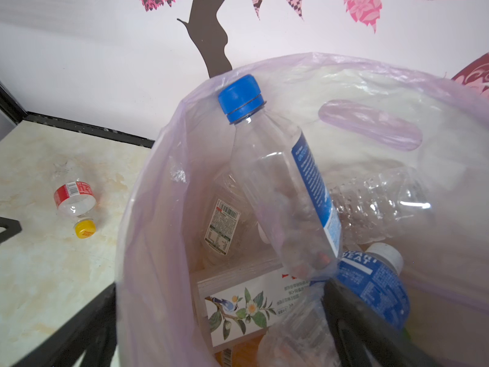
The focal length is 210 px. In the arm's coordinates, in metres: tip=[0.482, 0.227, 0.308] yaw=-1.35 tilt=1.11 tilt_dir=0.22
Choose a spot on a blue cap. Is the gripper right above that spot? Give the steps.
Blue cap: pixel (240, 97)
Where the gripper would land: (223, 327)
Error right in the image ~ 0.009 m
Error up in the image ~ 0.098 m
Image right, in the arm's axes = (cos(yaw), sin(yaw)) = (cos(-1.35), sin(-1.35)) = (0.219, -0.976)
Image up, in the arm's axes = (-sin(yaw), cos(yaw)) = (0.976, 0.219)
Move = error right * image right + error up * image up = 0.009 * (0.219, -0.976) + 0.098 * (0.976, 0.219) = (0.098, 0.013) m
Target = tip + move = (0.482, 0.227) + (0.098, 0.013) = (0.580, 0.240) m
Distance to move = sqrt(0.098**2 + 0.013**2) = 0.099 m
Lined up (within 0.02 m)? 0.099 >= 0.02, so no
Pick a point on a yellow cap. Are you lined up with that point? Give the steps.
Yellow cap: pixel (86, 228)
Where the gripper would land: (223, 327)
Error right in the image ~ -0.247 m
Error up in the image ~ 0.131 m
Image right, in the arm's axes = (cos(yaw), sin(yaw)) = (cos(-1.35), sin(-1.35)) = (0.219, -0.976)
Image up, in the arm's axes = (-sin(yaw), cos(yaw)) = (0.976, 0.219)
Move = error right * image right + error up * image up = -0.247 * (0.219, -0.976) + 0.131 * (0.976, 0.219) = (0.074, 0.270) m
Target = tip + move = (0.482, 0.227) + (0.074, 0.270) = (0.556, 0.497) m
Distance to move = sqrt(0.074**2 + 0.270**2) = 0.280 m
Lined up (within 0.02 m)? 0.280 >= 0.02, so no
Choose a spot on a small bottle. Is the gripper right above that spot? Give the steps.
Small bottle: pixel (75, 202)
Where the gripper would land: (223, 327)
Error right in the image ~ -0.275 m
Error up in the image ~ 0.172 m
Image right, in the arm's axes = (cos(yaw), sin(yaw)) = (cos(-1.35), sin(-1.35)) = (0.219, -0.976)
Image up, in the arm's axes = (-sin(yaw), cos(yaw)) = (0.976, 0.219)
Move = error right * image right + error up * image up = -0.275 * (0.219, -0.976) + 0.172 * (0.976, 0.219) = (0.108, 0.306) m
Target = tip + move = (0.482, 0.227) + (0.108, 0.306) = (0.590, 0.533) m
Distance to move = sqrt(0.108**2 + 0.306**2) = 0.324 m
Lined up (within 0.02 m)? 0.324 >= 0.02, so no
